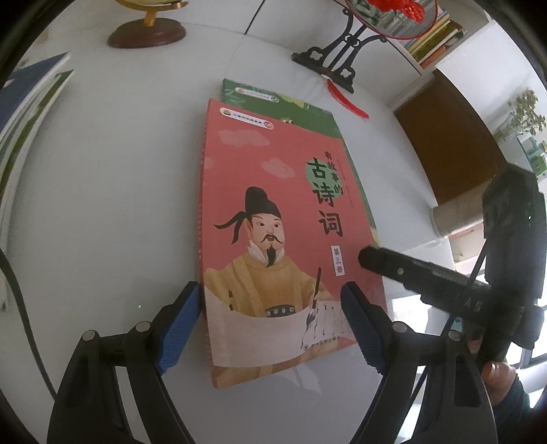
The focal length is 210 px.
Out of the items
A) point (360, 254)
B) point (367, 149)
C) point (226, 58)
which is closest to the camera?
point (360, 254)

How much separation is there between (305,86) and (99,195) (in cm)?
32.6

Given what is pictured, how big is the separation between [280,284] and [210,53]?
12.66 inches

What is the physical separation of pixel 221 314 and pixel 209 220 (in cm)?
5.8

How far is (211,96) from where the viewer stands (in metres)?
0.187

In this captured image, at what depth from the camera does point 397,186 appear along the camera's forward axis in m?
0.303

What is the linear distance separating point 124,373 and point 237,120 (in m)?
0.216

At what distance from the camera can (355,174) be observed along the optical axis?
23.2cm

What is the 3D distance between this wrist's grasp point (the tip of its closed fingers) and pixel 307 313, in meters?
0.036

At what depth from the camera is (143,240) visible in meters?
0.117

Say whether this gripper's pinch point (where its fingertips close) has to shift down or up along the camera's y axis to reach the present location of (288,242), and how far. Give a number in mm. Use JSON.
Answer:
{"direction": "up", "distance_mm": 24}

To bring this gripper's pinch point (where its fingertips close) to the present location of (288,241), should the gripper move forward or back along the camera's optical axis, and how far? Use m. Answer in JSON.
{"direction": "forward", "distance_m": 0.020}

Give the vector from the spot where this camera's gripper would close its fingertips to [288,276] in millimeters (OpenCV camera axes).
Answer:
(12, -1, 10)

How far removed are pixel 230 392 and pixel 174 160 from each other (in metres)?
0.173

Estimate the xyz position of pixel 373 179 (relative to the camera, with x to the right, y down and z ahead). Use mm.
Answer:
(144, -68, 267)

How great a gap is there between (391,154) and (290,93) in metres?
0.233

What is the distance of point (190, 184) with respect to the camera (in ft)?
0.476

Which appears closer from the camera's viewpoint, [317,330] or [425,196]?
[317,330]

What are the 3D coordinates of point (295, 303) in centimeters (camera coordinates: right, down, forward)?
(1.6, 5.2, 13.5)

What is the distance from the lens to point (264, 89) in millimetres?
234

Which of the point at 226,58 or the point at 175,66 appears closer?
the point at 175,66

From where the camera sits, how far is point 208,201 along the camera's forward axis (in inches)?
5.18

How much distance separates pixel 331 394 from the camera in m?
0.132

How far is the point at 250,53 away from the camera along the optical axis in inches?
10.42

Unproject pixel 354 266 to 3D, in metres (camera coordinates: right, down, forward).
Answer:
(0.074, 0.035, 0.175)

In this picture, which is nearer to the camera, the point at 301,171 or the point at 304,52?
the point at 301,171

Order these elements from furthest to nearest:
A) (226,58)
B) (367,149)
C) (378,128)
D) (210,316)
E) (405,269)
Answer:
1. (378,128)
2. (367,149)
3. (226,58)
4. (405,269)
5. (210,316)
